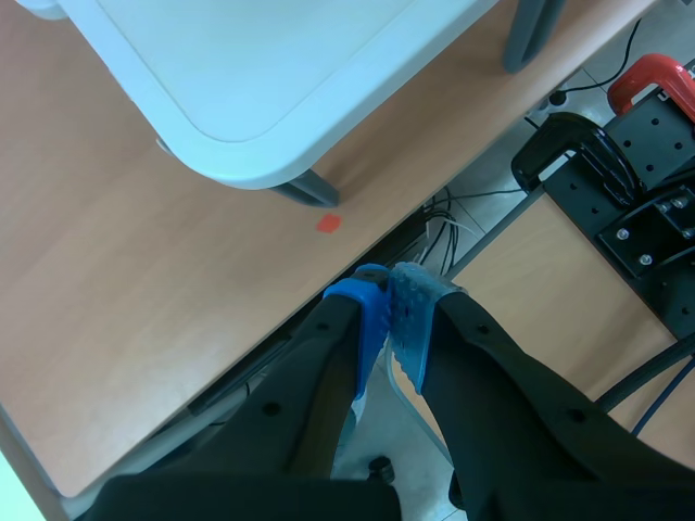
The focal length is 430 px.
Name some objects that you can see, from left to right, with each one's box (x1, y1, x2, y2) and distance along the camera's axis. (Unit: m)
white plastic stool: [18, 0, 564, 206], 0.244 m
black clamp: [511, 113, 642, 206], 0.415 m
red clamp: [608, 53, 695, 124], 0.374 m

